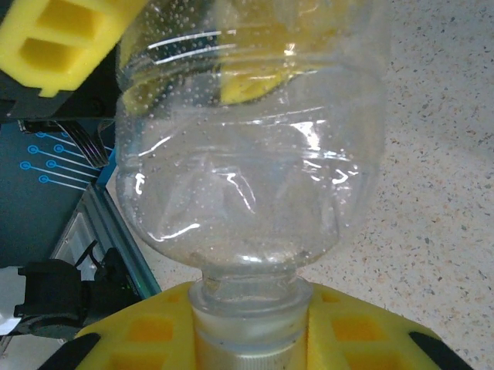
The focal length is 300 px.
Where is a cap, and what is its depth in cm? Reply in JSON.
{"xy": [248, 351], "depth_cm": 6.5}
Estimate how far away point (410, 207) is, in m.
0.250
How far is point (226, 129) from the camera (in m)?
0.077
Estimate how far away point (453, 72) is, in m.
0.256
